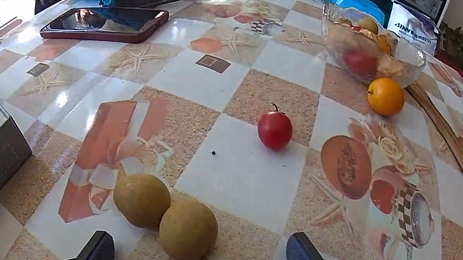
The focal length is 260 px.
<question>Which way should I slide the crop box to centre the phone, right or left?
Options: right | left</question>
<answer>left</answer>
<question>Scanning this photo from bottom to top, which of the phone or the red fruit located at (x=275, y=128) do you reach last?
Options: the red fruit | the phone</question>
<answer>the phone</answer>
<question>Pushing the red fruit located at (x=275, y=128) away from the small orange located at (x=386, y=97): left or right, camera view?
Options: right | left</question>
<answer>left</answer>
<question>If I put my fingers on the left side of the small orange located at (x=386, y=97), from the camera's view, are they between the small orange located at (x=386, y=97) and the phone?
Options: yes | no</question>
<answer>yes</answer>
